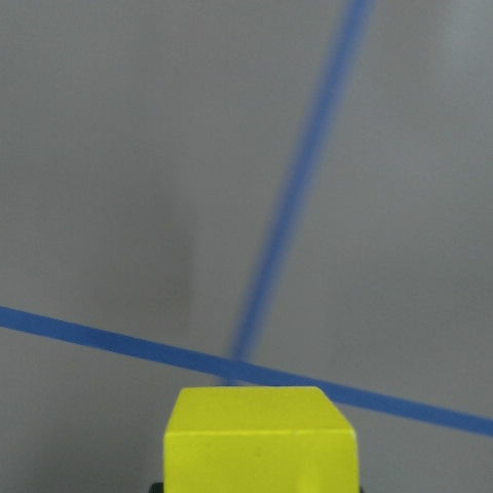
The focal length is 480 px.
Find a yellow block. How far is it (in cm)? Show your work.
Pixel: (234, 439)
Edges: (164, 440), (355, 440)
Size in the image = 355 - 164 = 191 px
Real size: about 5.2 cm
Depth = focal length * real size / size in the image = 480 * 5.2 / 191 = 13.1 cm
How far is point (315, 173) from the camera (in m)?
0.249
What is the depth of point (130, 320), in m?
0.240
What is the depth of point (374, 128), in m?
0.252
